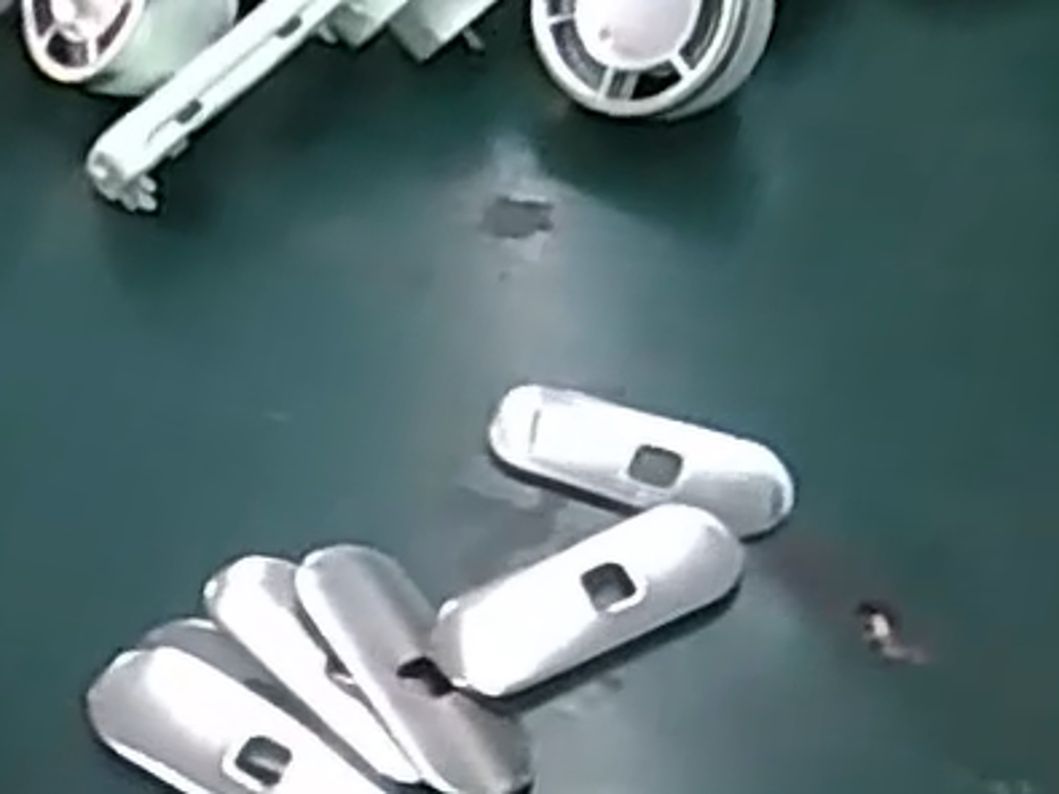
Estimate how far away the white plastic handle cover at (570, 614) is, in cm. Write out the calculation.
Edges: (441, 670), (732, 534)
True span ≈ 5.0 cm
Apparent span = sqrt((732 - 441)^2 + (670 - 534)^2) = 321 px
Focal length ≈ 1690 px
Distance = focal length * true span / apparent span = 1690 * 5.0 / 321 = 26.3 cm
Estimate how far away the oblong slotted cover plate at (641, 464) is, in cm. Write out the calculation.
Edges: (490, 422), (792, 507)
True span ≈ 5.2 cm
Apparent span = sqrt((792 - 490)^2 + (507 - 422)^2) = 314 px
Distance = focal length * true span / apparent span = 1690 * 5.2 / 314 = 28.0 cm
